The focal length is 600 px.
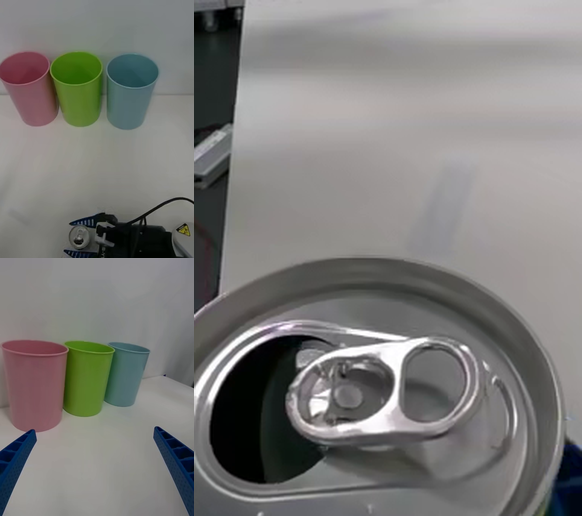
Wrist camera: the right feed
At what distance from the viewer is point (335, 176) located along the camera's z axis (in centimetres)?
31.5

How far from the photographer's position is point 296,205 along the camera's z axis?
29.5 centimetres

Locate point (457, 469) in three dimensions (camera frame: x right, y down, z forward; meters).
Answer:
(0.008, 0.024, 0.069)

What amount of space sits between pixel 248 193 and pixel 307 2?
0.366 meters

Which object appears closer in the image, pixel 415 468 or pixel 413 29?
pixel 415 468

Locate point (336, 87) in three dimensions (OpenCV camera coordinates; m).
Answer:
(-0.036, -0.119, 0.413)

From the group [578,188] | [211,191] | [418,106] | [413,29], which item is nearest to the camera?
[578,188]

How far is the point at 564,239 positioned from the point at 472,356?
20.2 centimetres

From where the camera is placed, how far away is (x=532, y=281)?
24.5cm

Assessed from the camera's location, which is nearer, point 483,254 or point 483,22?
point 483,254

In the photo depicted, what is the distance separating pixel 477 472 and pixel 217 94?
2.624 m

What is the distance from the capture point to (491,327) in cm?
8.2

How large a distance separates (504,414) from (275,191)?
0.250 metres

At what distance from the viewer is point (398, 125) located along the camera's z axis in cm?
36.4

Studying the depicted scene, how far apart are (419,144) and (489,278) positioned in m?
0.121

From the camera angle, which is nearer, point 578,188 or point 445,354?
point 445,354

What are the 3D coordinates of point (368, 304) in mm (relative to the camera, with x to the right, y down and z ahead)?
(-3, 7, 87)

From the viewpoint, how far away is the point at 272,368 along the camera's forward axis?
0.270ft

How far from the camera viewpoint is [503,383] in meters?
0.076

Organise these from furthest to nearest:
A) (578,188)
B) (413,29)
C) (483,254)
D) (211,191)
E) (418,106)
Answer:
(211,191) > (413,29) > (418,106) > (578,188) > (483,254)

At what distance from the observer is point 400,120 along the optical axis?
367 millimetres

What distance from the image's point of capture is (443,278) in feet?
0.289

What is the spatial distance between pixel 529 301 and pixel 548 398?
167 mm
